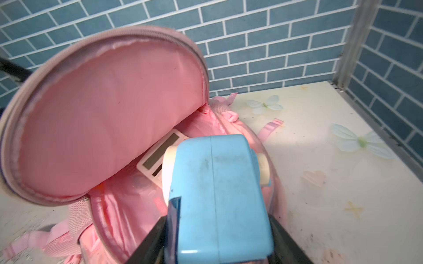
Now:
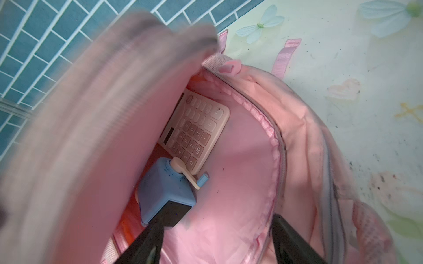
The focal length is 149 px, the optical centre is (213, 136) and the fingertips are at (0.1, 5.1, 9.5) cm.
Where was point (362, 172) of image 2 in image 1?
[319, 245]
